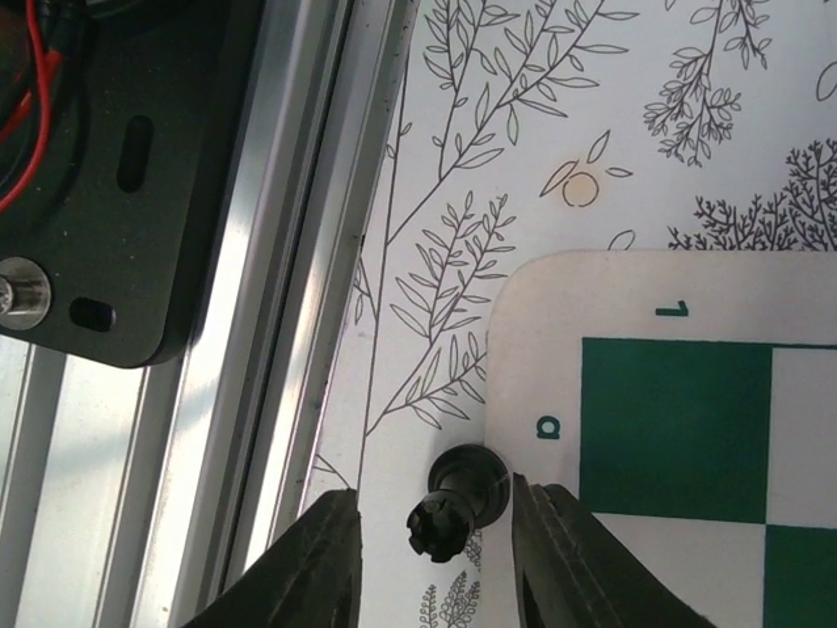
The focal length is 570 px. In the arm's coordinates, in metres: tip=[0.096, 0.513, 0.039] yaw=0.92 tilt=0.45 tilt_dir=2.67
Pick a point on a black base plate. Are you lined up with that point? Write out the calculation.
Black base plate: at (112, 226)
Where the gripper would land: (449, 514)
Offset right in the image ≈ -0.073 m
Offset up in the image ≈ 0.054 m
Image right, in the arm's axes = (cos(yaw), sin(yaw)) = (cos(0.92), sin(0.92)) = (0.606, 0.796)
Image up, in the arm's axes = (-sin(yaw), cos(yaw)) = (-0.796, 0.606)
Move = offset right · image right + offset up · image up = -0.073 · (0.606, 0.796) + 0.054 · (-0.796, 0.606) = (-0.087, -0.025) m
Goal = tip + move = (0.096, 0.513) + (-0.087, -0.025) = (0.009, 0.488) m
Distance to move = √((-0.087)² + (-0.025)²) = 0.091 m
Lined up (within 0.02 m)? 0.091 ≥ 0.02, so no
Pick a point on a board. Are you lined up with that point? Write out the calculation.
Board: at (741, 392)
Where the gripper would land: (449, 514)
Offset right in the image ≈ 0.057 m
Offset up in the image ≈ 0.019 m
Image right, in the arm's axes = (cos(yaw), sin(yaw)) = (cos(0.92), sin(0.92)) = (0.606, 0.796)
Image up, in the arm's axes = (-sin(yaw), cos(yaw)) = (-0.796, 0.606)
Move = offset right · image right + offset up · image up = 0.057 · (0.606, 0.796) + 0.019 · (-0.796, 0.606) = (0.019, 0.057) m
Goal = tip + move = (0.096, 0.513) + (0.019, 0.057) = (0.115, 0.570) m
Distance to move = √(0.019² + 0.057²) = 0.060 m
Lined up (within 0.02 m)? 0.060 ≥ 0.02, so no
